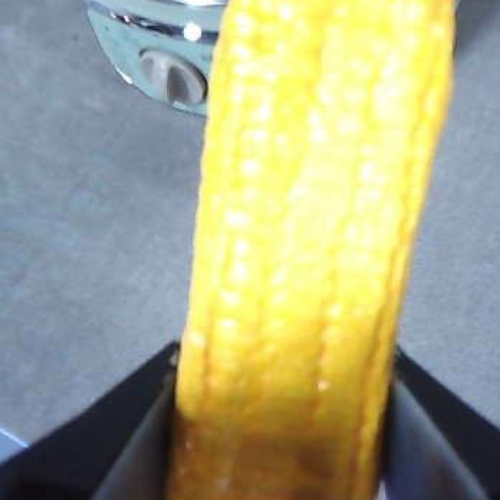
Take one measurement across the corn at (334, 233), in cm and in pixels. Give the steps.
Actual size: about 3.3 cm
Edge pixels: (197, 218), (413, 243)
Size in the image = sqrt((413 - 197)^2 + (243 - 218)^2) = 217 px
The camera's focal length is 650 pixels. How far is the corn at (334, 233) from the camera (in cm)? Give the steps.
Depth = focal length * actual size / size in the image = 650 * 3.3 / 217 = 9.9 cm
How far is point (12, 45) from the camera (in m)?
0.486
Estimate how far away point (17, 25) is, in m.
0.492
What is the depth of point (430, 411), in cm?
10.1
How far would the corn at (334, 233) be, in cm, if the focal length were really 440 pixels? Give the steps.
Depth = focal length * actual size / size in the image = 440 * 3.3 / 217 = 6.7 cm
